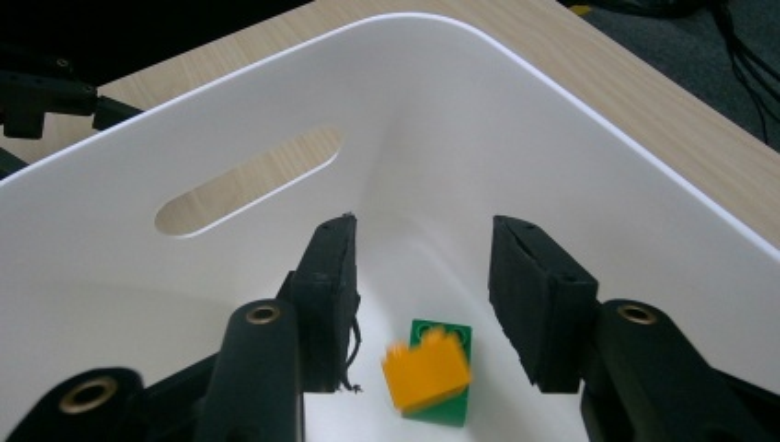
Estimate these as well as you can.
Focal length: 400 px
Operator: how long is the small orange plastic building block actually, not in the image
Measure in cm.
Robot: I'd put the small orange plastic building block at 3.9 cm.
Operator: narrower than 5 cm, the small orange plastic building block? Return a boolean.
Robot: true
